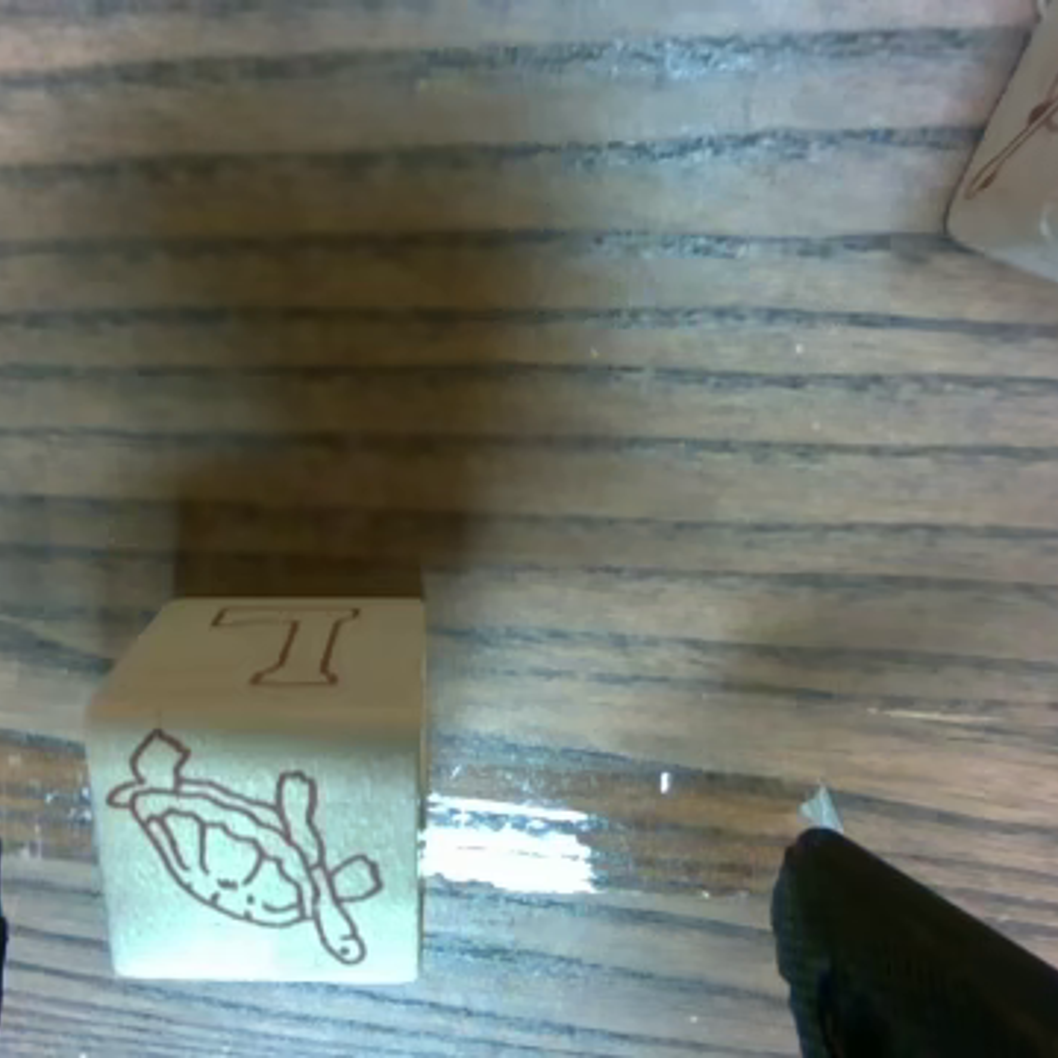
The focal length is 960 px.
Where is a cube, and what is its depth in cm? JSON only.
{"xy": [260, 706], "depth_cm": 7.9}
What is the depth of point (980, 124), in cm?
9.4
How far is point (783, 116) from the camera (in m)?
0.09
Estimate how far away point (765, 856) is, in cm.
11.8
